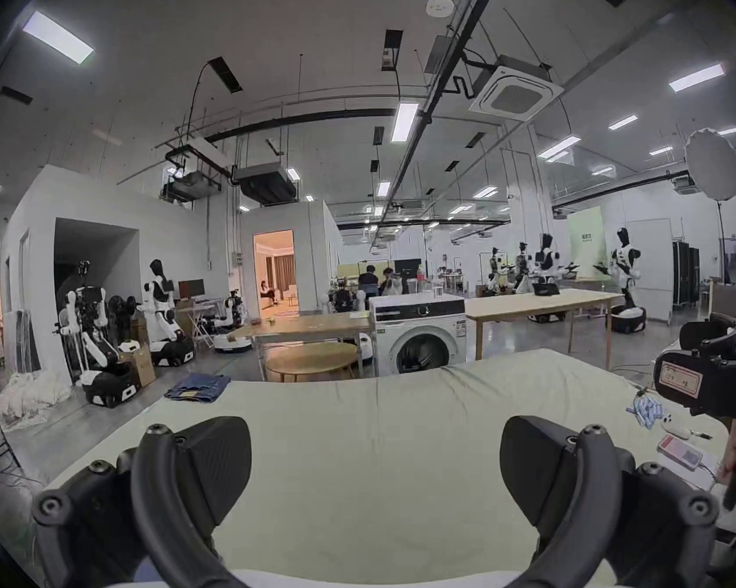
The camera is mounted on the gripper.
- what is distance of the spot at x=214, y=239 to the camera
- 534.8 cm
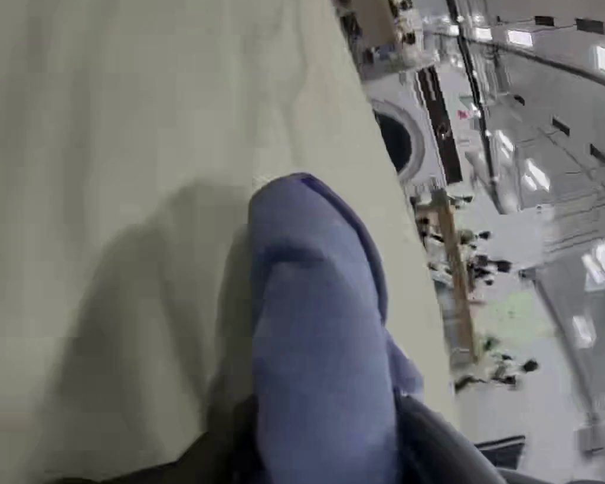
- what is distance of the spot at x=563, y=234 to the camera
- 571.7 cm
